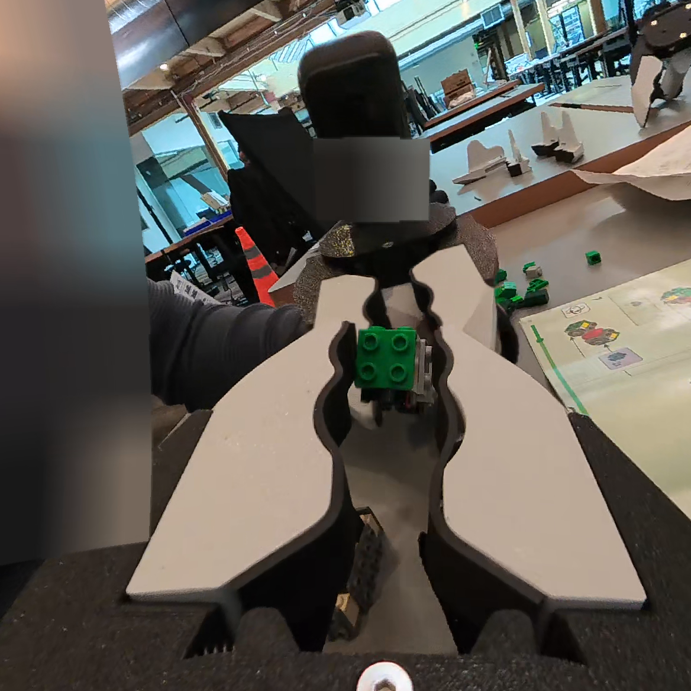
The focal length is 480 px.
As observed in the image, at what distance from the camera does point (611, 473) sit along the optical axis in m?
0.08

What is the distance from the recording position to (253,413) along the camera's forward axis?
0.310 feet

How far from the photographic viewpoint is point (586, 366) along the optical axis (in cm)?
25.1

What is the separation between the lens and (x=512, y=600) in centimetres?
6.1

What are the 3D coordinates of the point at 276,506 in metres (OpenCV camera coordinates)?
(-0.010, 0.025, 0.074)

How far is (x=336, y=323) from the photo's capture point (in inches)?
4.79

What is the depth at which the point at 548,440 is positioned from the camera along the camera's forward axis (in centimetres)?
8.3

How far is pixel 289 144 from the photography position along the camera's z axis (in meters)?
1.22

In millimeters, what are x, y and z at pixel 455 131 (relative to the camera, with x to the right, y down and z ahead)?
(625, -1188, 2655)

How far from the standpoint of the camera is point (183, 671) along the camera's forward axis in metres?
0.05

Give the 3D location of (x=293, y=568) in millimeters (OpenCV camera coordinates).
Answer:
(-7, 31, 67)

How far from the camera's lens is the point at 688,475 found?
162mm
